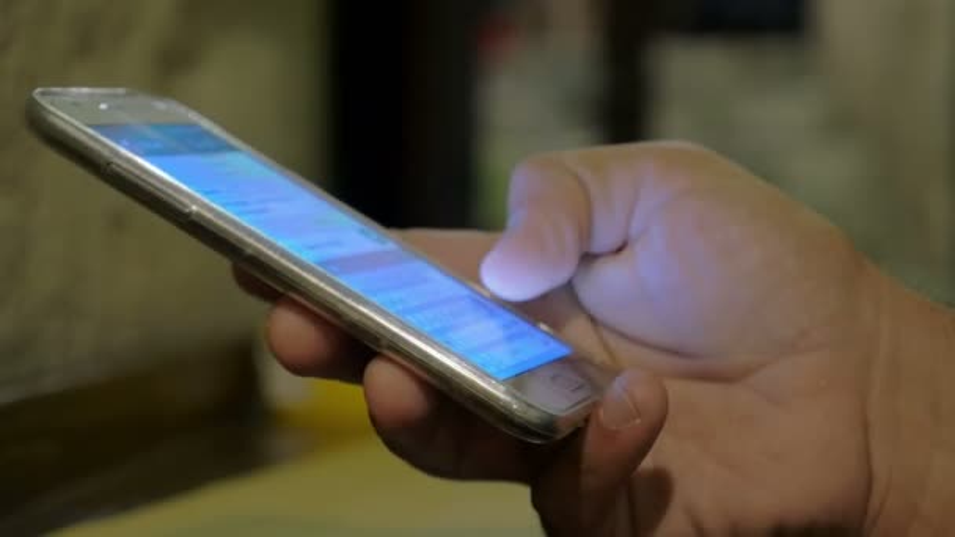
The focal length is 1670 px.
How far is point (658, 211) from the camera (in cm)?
39.7
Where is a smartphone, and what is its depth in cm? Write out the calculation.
Position in the image: (324, 258)
Endpoints: (41, 88), (588, 413)
Size in pixels = √((588 − 41)² + (413 − 88)²) = 636 px
True size ≈ 12.7 cm
Distance = focal length × true size / size in pixels = 1670 × 12.7 / 636 = 33.3 cm
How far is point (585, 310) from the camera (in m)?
0.40
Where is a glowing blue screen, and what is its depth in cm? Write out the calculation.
Position in the image: (340, 247)
Endpoints: (104, 124), (552, 360)
Size in pixels = √((552 − 104)² + (360 − 124)²) = 506 px
True size ≈ 10.5 cm
Distance = focal length × true size / size in pixels = 1670 × 10.5 / 506 = 34.7 cm
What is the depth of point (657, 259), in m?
0.39
